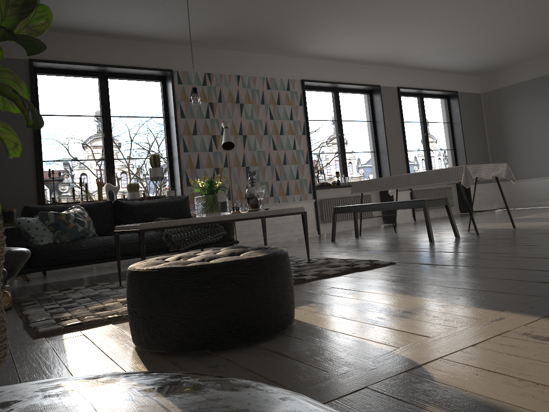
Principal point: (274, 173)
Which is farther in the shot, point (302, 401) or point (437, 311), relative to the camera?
point (437, 311)

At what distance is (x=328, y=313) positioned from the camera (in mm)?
2257

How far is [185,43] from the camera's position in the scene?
22.3ft

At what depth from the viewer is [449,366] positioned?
55.8 inches

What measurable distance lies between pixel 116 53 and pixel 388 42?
4.21m

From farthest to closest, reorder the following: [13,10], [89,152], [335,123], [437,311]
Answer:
[89,152] → [335,123] → [437,311] → [13,10]

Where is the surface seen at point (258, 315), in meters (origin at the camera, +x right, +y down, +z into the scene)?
(-0.06, 0.55, 1.84)

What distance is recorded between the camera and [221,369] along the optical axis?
63.1 inches

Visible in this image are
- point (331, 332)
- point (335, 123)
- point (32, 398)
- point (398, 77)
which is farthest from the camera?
point (398, 77)

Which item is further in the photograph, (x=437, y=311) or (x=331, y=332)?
(x=437, y=311)

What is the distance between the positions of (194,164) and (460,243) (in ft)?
12.3

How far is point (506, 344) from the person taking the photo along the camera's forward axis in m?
1.56

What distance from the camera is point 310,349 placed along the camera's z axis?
1.71 meters

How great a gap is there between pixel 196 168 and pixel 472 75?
6.99 metres

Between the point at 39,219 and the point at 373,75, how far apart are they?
6.47 metres

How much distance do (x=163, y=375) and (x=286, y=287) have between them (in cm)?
172

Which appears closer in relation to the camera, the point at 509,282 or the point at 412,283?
the point at 509,282

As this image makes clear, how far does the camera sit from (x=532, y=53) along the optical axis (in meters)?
9.19

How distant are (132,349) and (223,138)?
13.7 feet

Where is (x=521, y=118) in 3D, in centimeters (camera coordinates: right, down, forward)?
(518, -115, 994)

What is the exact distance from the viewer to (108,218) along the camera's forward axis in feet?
16.5

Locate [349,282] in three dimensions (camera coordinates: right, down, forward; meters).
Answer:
(0.48, 0.70, 3.04)

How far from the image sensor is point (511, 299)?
7.10 ft
